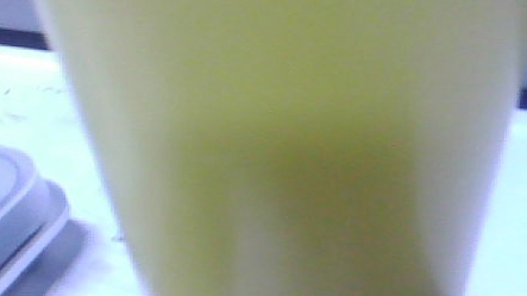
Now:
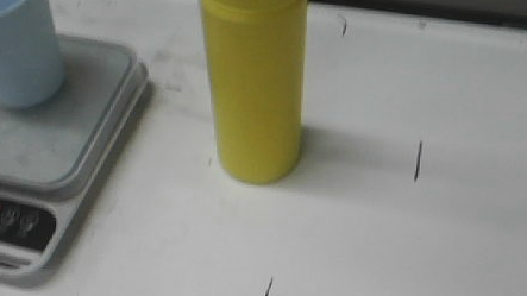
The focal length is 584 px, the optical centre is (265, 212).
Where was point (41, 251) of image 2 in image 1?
out of view
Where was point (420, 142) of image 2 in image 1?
out of view
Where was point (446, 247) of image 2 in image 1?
out of view
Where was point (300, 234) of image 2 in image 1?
out of view
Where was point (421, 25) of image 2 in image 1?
out of view
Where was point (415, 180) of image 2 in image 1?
out of view
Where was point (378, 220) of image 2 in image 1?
out of view
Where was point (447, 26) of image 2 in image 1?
out of view
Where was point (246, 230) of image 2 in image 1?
out of view
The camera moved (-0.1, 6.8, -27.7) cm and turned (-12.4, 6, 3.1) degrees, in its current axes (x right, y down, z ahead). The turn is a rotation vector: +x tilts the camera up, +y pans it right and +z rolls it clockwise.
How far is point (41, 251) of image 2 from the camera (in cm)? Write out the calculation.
In image 1: out of view, so can't triangulate
Depth ≈ 37.8 cm
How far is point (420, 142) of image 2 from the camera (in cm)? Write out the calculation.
In image 1: out of view, so can't triangulate
Depth ≈ 46.0 cm
